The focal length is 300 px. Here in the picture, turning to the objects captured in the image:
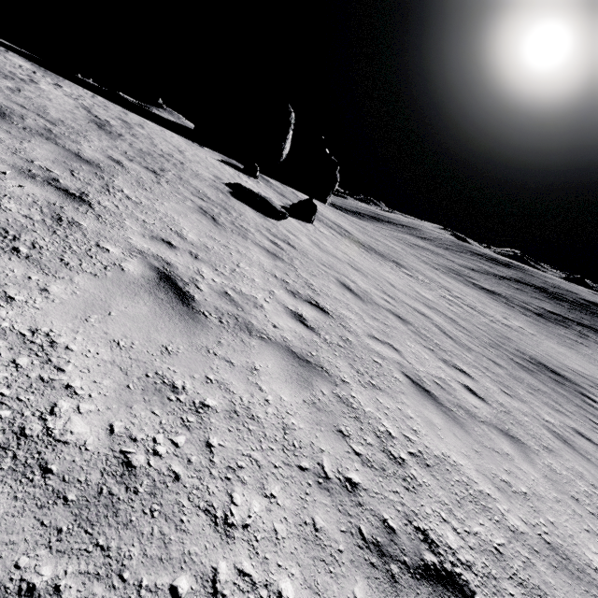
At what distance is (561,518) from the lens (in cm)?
370

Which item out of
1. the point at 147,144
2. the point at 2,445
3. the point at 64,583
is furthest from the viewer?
the point at 147,144

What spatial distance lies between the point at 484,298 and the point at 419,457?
28986mm

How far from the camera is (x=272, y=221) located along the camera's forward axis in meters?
11.2

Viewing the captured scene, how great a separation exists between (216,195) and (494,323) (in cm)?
1851

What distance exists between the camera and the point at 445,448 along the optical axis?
3719mm

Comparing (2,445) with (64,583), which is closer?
(64,583)

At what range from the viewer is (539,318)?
28.9 meters

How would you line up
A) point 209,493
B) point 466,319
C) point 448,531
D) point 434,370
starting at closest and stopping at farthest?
point 209,493
point 448,531
point 434,370
point 466,319

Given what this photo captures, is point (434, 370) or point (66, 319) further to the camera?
point (434, 370)

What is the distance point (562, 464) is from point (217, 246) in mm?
7302

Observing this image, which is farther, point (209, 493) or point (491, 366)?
point (491, 366)

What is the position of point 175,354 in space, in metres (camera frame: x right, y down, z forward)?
(-1.08, 0.49, 2.62)

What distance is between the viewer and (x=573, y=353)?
20.7m

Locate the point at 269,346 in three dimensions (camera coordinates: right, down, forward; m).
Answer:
(-0.35, 0.56, 3.56)

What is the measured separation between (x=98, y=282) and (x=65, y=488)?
6.52ft

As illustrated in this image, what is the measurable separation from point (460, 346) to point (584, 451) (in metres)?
3.72

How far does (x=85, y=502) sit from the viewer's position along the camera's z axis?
4.75 feet

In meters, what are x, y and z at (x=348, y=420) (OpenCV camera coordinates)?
(0.51, 1.27, 3.13)

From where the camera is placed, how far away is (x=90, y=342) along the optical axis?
2.26m

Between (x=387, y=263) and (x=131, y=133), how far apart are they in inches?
661

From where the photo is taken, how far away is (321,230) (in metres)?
17.9

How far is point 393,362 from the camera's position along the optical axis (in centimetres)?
540
